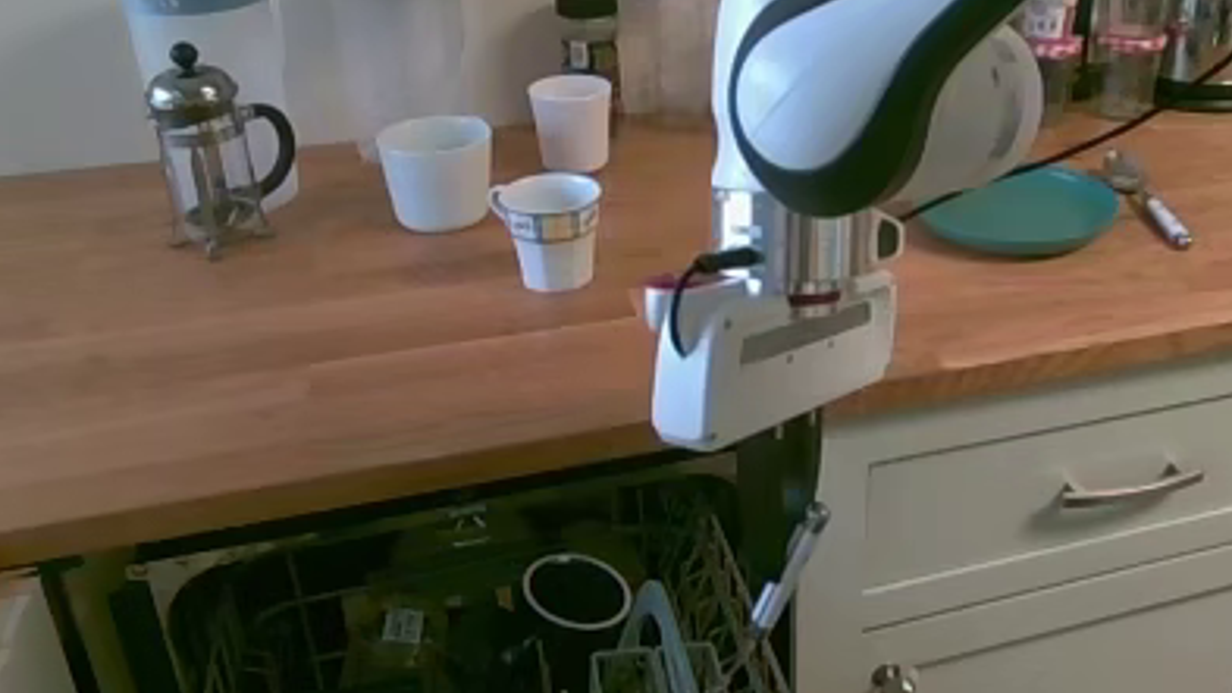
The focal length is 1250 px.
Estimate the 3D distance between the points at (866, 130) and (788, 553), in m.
0.307
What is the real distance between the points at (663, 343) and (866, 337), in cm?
16.5
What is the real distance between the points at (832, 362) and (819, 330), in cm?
2.3
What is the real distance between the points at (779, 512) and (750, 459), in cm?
3.5
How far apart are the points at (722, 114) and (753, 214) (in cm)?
5.7
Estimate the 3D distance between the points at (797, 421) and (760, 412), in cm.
5.8
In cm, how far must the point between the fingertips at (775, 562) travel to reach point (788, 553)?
0.9
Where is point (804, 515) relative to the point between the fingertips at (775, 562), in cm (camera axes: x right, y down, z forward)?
1.6, -2.7, 0.0
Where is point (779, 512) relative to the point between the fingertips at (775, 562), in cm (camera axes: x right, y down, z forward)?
0.1, -3.4, -2.4
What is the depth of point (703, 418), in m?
0.618
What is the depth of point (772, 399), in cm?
66.8
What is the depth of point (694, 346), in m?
0.619
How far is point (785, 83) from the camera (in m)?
0.530
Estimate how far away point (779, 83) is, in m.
0.532
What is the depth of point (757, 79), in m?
0.540
